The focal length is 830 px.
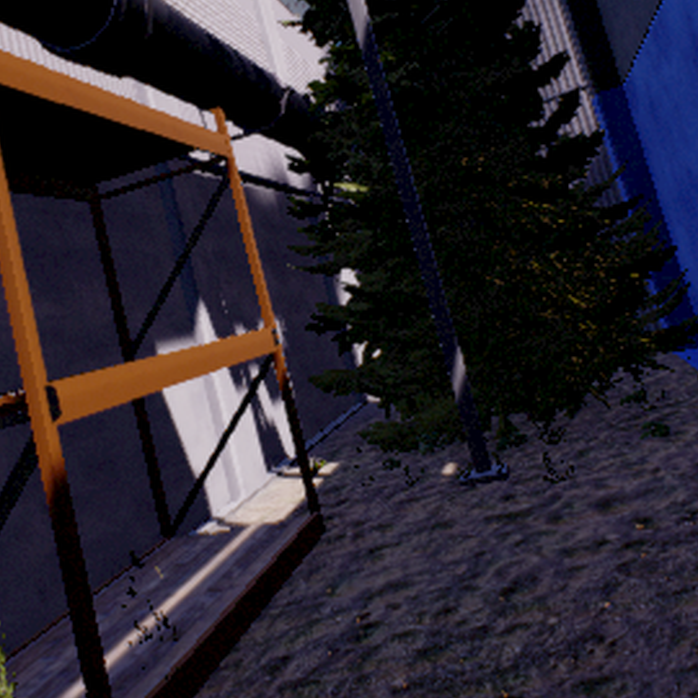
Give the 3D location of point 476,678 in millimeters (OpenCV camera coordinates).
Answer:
(696, 1856, 5342)

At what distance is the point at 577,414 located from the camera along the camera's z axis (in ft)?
41.4

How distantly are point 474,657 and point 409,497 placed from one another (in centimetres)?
442

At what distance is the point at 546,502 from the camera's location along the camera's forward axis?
860cm

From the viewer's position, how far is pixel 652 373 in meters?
14.7

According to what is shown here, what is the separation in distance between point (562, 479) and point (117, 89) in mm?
7510

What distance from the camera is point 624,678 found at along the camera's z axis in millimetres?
4994

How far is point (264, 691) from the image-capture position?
5.77 meters

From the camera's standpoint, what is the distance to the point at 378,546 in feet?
27.5

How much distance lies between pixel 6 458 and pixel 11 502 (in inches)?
101

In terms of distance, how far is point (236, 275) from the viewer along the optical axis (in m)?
13.9

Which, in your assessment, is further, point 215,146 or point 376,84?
point 376,84

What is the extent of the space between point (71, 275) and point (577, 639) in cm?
610

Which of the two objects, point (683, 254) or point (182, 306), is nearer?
point (182, 306)

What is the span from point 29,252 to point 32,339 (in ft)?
12.5

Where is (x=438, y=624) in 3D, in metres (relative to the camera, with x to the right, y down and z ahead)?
(0.56, 1.84, 6.25)

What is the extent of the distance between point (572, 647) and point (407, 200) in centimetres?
569

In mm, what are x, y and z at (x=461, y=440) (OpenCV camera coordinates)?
(1530, 1197, 12585)

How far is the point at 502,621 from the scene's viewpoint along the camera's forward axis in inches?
239

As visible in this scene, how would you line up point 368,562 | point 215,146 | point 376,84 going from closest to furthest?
point 368,562, point 215,146, point 376,84

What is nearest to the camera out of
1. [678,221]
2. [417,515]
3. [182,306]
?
[417,515]

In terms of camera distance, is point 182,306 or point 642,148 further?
point 642,148

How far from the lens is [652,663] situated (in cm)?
509
